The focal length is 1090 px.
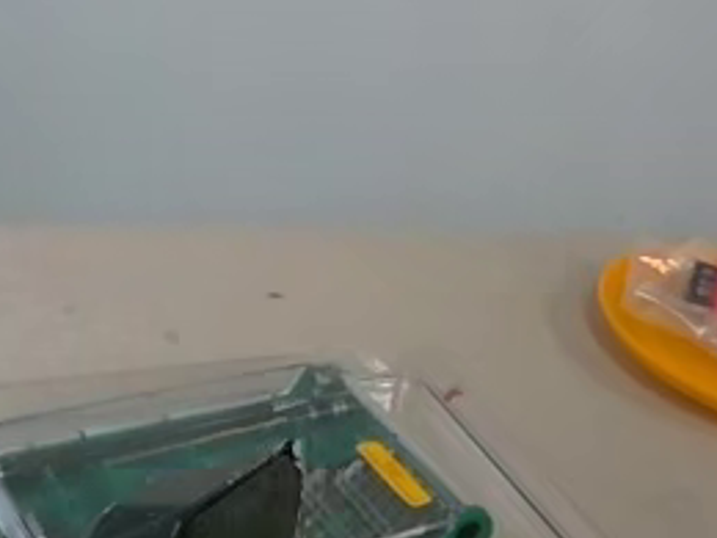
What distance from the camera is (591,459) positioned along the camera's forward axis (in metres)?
0.469

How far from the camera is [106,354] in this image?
1.605 feet

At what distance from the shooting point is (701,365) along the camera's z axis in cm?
55.5

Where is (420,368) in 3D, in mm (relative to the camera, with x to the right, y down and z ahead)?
(30, 47, 521)

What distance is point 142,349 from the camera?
0.498 metres

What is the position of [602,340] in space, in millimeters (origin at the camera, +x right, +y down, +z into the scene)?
(131, 38, 579)

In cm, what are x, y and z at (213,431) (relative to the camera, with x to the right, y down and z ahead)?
(-5.2, 6.0, 40.8)

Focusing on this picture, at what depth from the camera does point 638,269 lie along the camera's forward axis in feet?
2.043

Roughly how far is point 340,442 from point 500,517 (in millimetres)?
69

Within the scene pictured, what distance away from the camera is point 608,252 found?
2.330ft

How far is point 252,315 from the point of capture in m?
0.540

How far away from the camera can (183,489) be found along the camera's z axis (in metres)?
0.088

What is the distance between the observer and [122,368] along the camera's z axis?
0.482 meters
